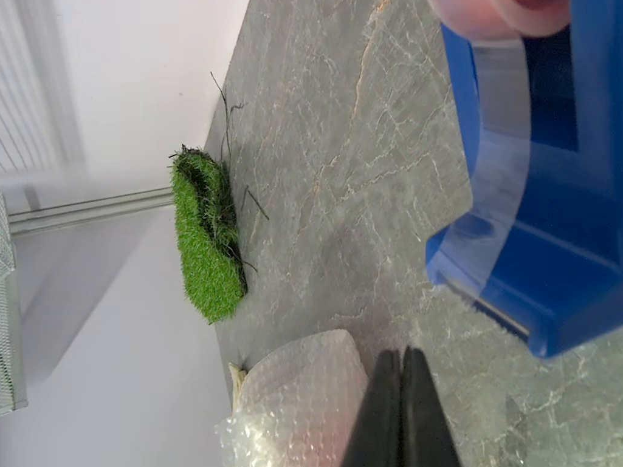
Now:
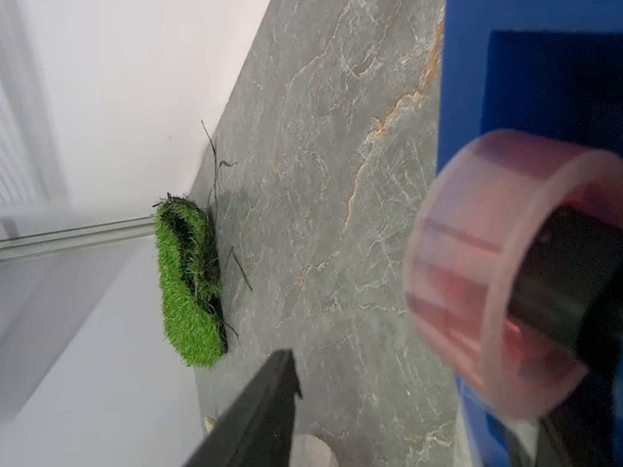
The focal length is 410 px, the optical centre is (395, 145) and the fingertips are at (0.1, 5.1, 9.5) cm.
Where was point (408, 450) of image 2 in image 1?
[422, 293]
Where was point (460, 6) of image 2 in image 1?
out of view
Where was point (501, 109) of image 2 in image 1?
out of view
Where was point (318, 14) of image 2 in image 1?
out of view
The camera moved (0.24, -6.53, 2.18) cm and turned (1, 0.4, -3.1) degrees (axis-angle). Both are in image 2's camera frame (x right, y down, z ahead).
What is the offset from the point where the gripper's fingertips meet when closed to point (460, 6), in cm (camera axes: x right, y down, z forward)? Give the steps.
Match in image 1: out of view, so can't triangulate
Estimated depth ≈ 7.5 cm
Right of the camera ≈ 1.2 cm
Down from the camera ≈ -2.4 cm
Offset = (right, down, depth) − fingertips = (1.2, -2.4, 7.5) − (0.1, 5.1, 9.5) = (1.1, -7.5, -2.0) cm
Is that point where the fingertips would close? no
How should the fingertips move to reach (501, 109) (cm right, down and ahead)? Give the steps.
Match in image 1: out of view, so can't triangulate
Estimated depth ≈ 7.5 cm
Right of the camera = (x − centre x) × depth ÷ focal length = (501 − 395) × 7.5 ÷ 410 = 1.9 cm
Down from the camera = (y − centre y) × depth ÷ focal length = (109 − 145) × 7.5 ÷ 410 = -0.7 cm
Offset = (right, down, depth) − fingertips = (1.9, -0.7, 7.5) − (0.1, 5.1, 9.5) = (1.8, -5.8, -2.0) cm
Is that point where the fingertips would close? no
